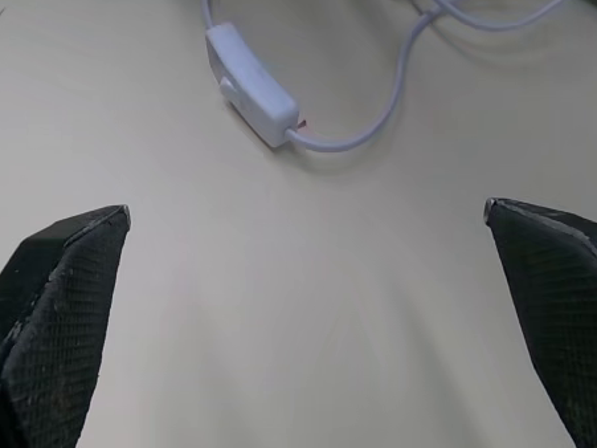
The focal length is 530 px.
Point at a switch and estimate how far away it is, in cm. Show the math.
Pixel: (250, 88)
Edge pixels: (206, 34), (286, 131)
Apparent size = sqrt((286 - 206)^2 + (131 - 34)^2) = 126 px
True size ≈ 5.6 cm
Depth = focal length * true size / apparent size = 530 * 5.6 / 126 = 23.6 cm
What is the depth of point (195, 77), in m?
0.247
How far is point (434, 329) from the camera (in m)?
0.210
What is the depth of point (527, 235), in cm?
8.9
